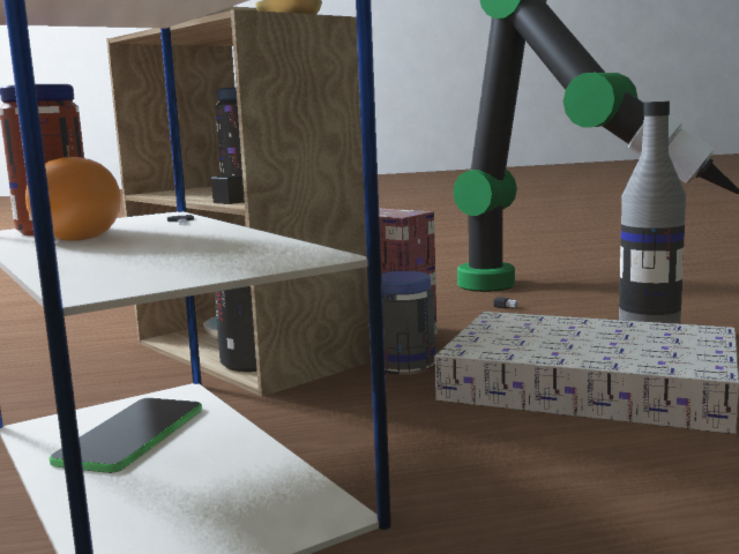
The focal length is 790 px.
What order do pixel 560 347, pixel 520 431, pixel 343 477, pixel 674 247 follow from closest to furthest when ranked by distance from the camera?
pixel 343 477
pixel 520 431
pixel 560 347
pixel 674 247

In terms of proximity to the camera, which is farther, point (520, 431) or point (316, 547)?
point (520, 431)

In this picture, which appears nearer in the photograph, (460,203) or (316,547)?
(316,547)

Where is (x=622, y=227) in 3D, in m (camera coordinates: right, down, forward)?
(0.321, -0.062, 1.001)

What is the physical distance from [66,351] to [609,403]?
0.523 metres

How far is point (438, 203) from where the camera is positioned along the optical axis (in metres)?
2.558

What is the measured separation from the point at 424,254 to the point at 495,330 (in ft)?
0.578

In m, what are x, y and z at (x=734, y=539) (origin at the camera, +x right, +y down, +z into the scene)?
(0.256, 0.184, 0.554)

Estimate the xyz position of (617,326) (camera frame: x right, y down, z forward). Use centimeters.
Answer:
(28.5, 5.6, 90.8)

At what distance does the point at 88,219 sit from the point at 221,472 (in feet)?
0.795

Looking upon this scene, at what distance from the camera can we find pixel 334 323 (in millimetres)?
929

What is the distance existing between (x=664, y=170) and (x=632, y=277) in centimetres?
13.8

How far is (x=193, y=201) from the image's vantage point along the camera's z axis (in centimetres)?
94.0

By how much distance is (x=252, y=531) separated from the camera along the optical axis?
22.88 inches

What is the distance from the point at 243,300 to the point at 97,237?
0.787ft

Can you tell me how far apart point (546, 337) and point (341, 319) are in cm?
23.8

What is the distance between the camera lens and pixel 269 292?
86.2 centimetres

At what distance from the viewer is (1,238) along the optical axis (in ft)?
2.369

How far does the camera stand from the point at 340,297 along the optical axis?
93.0 cm

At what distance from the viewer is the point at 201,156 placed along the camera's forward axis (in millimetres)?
1119

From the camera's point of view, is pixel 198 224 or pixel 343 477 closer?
pixel 343 477

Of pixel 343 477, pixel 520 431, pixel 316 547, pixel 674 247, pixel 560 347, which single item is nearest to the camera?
pixel 316 547

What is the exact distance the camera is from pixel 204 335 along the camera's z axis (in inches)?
43.52
